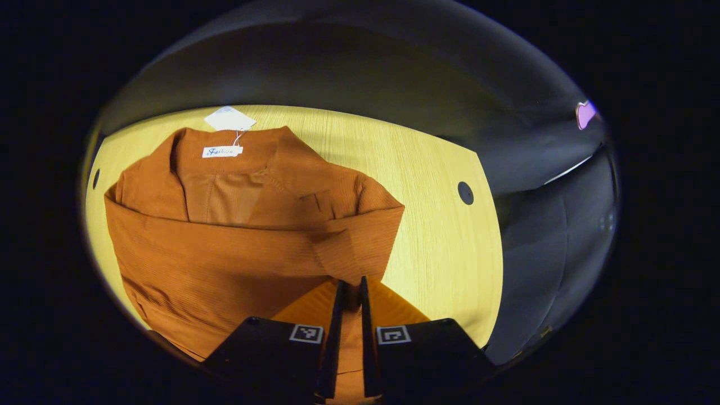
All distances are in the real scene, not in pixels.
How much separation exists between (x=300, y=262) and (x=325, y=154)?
168 mm

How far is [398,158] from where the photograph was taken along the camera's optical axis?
28.7 cm

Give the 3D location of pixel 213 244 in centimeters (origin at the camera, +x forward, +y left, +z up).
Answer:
(13.7, 14.8, -4.3)

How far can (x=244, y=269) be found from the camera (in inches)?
5.61

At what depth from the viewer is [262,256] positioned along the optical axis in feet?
0.505

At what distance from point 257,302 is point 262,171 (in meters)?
0.168

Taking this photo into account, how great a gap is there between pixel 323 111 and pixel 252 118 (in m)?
0.120

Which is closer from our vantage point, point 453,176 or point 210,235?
point 210,235

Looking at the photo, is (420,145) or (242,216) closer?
(242,216)

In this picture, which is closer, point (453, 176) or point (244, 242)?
point (244, 242)

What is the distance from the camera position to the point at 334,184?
0.216 metres

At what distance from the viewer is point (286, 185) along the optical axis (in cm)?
19.3

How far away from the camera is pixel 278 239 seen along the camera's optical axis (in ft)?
0.544

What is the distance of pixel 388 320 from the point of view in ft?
0.252

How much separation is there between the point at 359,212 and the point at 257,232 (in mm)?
118

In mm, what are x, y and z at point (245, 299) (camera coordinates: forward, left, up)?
(131, 112, -104)

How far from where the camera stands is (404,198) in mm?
266
